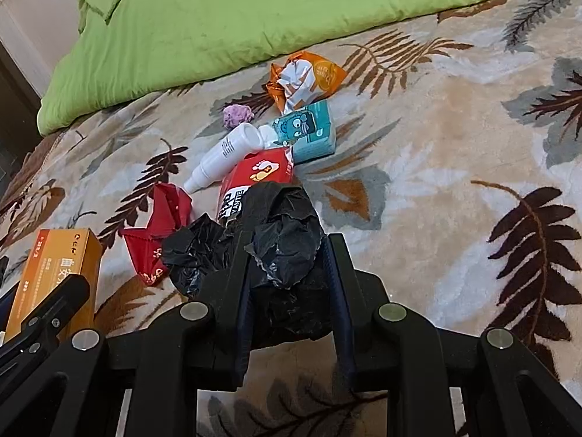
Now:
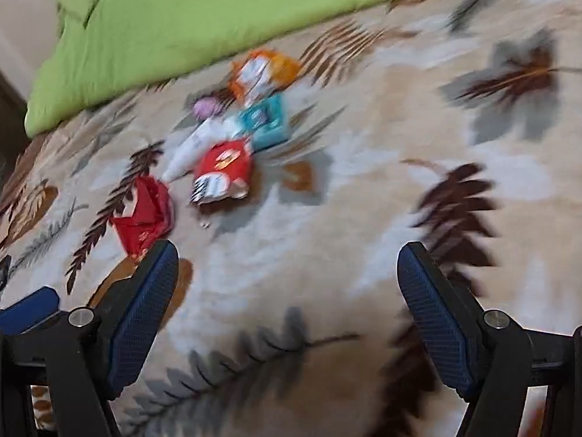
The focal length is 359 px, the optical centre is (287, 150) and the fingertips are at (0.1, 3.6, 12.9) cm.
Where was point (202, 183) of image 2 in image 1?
[234, 196]
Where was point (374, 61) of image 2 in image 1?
[428, 72]
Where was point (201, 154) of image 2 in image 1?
[232, 163]
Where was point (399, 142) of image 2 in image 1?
[465, 161]
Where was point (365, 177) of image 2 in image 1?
[430, 199]
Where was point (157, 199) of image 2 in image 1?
[177, 212]
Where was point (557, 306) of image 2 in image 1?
out of view
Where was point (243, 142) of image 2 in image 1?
[283, 152]
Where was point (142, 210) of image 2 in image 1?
[158, 222]
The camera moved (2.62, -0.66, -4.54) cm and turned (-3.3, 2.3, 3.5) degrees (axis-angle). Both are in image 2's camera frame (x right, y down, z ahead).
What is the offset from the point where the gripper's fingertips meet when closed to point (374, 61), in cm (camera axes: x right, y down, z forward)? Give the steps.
Same point in image 1: (428, 72)
Lens distortion: too large to triangulate
Estimated depth ~ 34.6 cm
Right of the camera ~ 8.7 cm
Down from the camera ~ -9.0 cm
From the fingertips = (right, down, depth) - fingertips = (8.7, -9.0, 34.6) - (0.1, 3.6, 12.9) = (8.6, -12.6, 21.7) cm
Between the fingers? no
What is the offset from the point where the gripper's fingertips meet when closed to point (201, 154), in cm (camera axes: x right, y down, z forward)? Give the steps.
Same point in image 1: (232, 163)
Lens distortion: too large to triangulate
Estimated depth ~ 35.9 cm
Right of the camera ~ -8.8 cm
Down from the camera ~ 0.4 cm
From the fingertips = (right, down, depth) - fingertips = (-8.8, 0.4, 35.9) - (0.1, 3.6, 12.9) = (-8.9, -3.2, 23.0) cm
Between the fingers? no
